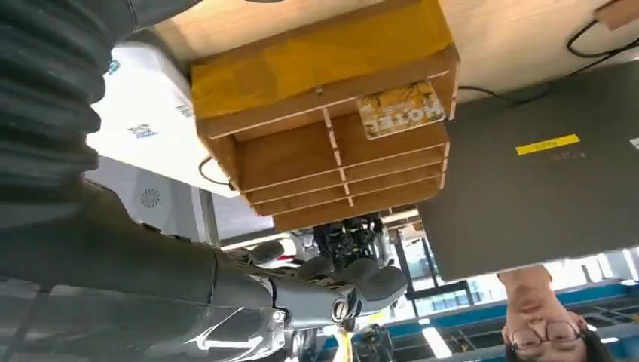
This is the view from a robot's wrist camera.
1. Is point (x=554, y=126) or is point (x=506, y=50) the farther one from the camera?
point (x=554, y=126)
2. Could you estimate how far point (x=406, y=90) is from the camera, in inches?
9.5
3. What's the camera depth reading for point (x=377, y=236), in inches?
93.9
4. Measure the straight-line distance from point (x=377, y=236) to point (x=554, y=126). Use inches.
79.3
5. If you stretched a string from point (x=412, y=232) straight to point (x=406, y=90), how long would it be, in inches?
205.0
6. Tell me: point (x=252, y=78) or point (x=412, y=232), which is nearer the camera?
point (x=252, y=78)
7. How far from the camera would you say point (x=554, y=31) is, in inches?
13.6
